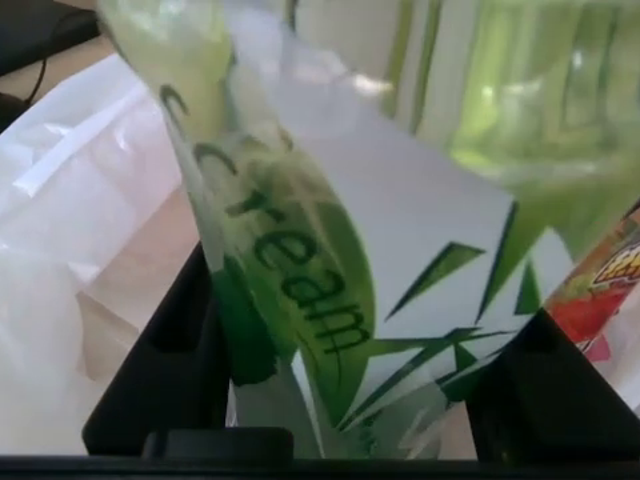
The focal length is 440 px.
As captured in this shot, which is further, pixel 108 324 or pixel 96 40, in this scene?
pixel 96 40

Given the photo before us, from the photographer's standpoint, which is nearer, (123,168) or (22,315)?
(22,315)

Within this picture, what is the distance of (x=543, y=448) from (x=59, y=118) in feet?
0.668

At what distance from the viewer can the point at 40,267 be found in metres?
0.160

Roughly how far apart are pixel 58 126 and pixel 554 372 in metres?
0.195

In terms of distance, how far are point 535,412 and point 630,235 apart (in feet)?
0.251

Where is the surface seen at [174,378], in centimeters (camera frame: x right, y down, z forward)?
(-2.5, 2.4, 7.3)

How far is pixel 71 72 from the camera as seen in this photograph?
1.121 feet

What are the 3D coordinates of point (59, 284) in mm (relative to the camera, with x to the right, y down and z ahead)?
(-101, 17, 165)

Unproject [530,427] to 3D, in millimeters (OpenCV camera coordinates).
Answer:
(32, 29, 68)

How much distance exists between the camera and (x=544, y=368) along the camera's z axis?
78 mm

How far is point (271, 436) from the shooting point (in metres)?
0.062

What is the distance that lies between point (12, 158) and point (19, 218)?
2.8 centimetres

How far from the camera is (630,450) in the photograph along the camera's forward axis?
0.217ft

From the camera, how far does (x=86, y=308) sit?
0.169 meters

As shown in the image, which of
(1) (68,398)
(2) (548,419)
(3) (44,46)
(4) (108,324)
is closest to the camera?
(2) (548,419)

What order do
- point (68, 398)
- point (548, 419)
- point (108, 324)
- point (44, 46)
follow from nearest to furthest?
point (548, 419), point (68, 398), point (108, 324), point (44, 46)

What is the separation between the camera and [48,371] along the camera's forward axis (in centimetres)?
14.3

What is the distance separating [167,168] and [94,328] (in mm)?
79

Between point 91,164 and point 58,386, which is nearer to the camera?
point 58,386

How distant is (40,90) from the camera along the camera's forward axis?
32.3cm

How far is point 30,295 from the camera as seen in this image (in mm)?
155

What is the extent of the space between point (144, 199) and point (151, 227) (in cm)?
1.3
